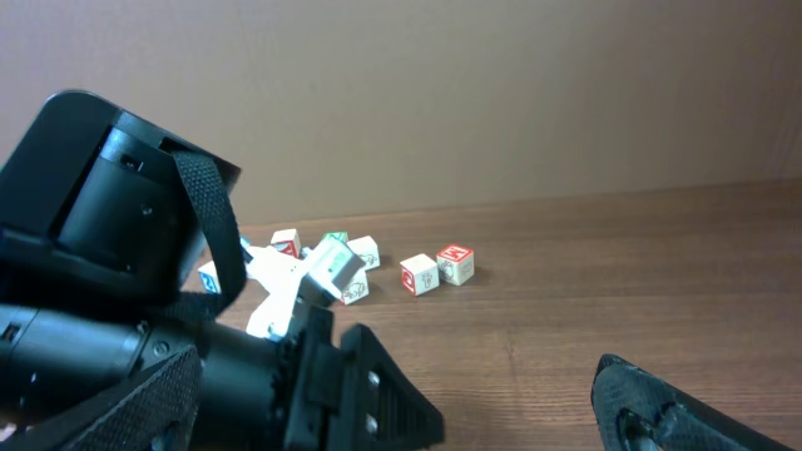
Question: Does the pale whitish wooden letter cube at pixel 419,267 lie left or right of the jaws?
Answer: My answer: right.

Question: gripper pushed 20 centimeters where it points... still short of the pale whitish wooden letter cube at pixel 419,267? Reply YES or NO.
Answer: YES

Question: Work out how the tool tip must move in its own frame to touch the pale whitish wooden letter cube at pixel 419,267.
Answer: You'd move 2.1 centimeters to the right, 14.9 centimeters down and 30.2 centimeters forward.

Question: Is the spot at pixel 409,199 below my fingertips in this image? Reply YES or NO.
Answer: NO.

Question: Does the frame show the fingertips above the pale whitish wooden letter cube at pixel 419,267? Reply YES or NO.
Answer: NO.

